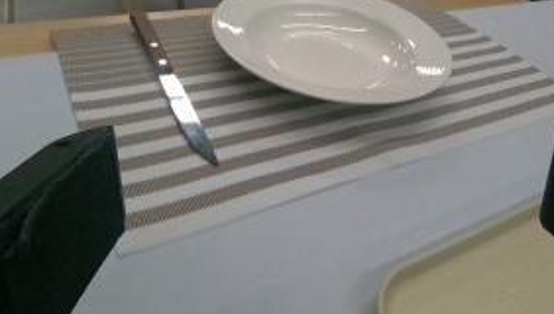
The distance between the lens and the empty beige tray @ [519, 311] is 0.230 m.
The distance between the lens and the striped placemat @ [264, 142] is 0.305 m.
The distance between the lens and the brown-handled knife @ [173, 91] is 0.330 m.
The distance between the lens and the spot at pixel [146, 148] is 0.285 m.
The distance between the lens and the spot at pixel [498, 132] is 0.354 m.
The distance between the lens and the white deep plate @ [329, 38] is 0.416 m.
